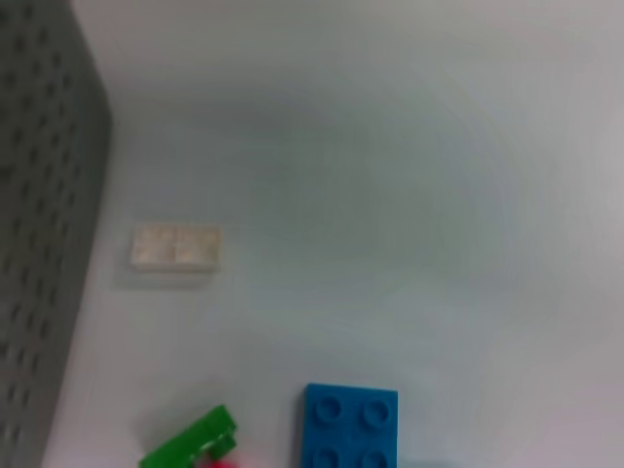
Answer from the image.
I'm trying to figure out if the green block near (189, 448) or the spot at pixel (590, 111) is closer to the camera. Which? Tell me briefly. Closer: the green block near (189, 448)
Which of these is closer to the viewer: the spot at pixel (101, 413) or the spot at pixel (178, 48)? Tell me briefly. The spot at pixel (101, 413), I think.
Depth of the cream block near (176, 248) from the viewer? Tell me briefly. It's roughly 21.3 cm from the lens.
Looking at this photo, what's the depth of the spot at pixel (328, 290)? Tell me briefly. Approximately 22.2 cm.
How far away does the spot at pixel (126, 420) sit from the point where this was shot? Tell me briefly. Somewhere near 20.4 cm.
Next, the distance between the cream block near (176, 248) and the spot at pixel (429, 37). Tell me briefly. About 14.3 cm.
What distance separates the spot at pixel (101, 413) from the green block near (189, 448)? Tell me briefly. Around 3.7 cm.
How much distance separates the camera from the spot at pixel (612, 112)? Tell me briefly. Approximately 25.3 cm.
